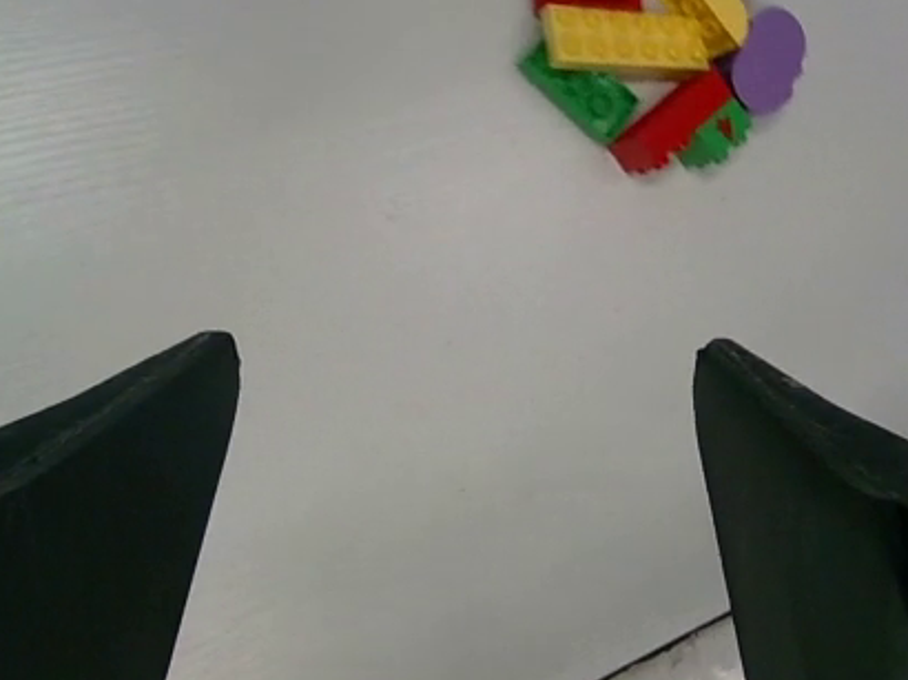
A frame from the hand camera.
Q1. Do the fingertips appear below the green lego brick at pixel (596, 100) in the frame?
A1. Yes.

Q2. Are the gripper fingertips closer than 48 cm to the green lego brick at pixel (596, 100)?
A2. Yes.

